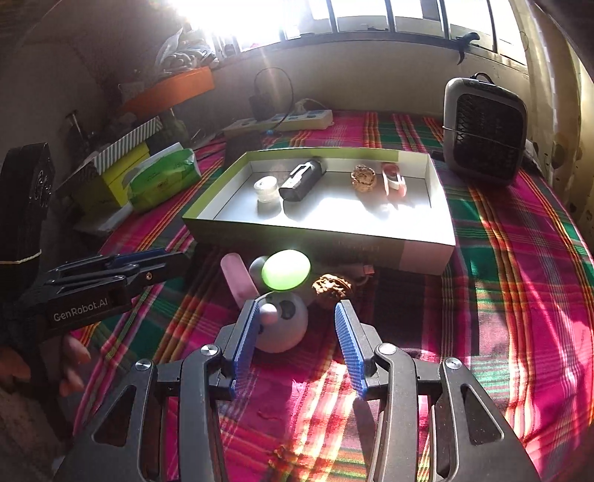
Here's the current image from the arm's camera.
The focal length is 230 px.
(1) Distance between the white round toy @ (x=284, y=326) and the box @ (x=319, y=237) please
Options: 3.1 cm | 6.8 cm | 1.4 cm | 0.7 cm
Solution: 6.8 cm
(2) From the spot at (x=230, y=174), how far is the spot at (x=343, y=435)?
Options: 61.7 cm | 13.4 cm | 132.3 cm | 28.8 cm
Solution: 28.8 cm
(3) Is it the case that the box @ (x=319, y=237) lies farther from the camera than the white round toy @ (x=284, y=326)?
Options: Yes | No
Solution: Yes
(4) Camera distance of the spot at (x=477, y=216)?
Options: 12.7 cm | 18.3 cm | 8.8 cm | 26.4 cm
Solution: 18.3 cm
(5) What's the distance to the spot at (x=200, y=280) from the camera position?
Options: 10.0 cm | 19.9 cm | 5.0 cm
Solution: 19.9 cm
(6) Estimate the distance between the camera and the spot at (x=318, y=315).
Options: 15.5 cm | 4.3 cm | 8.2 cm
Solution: 15.5 cm
